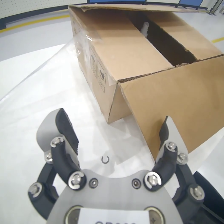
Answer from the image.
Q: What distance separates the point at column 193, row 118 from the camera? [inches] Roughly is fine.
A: 5
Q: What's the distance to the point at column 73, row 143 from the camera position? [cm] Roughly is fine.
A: 10
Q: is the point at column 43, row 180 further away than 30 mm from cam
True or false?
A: True
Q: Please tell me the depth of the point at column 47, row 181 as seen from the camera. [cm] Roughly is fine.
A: 7
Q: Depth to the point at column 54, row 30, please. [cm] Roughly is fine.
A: 145
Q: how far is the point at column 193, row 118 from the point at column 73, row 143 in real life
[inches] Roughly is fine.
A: 6
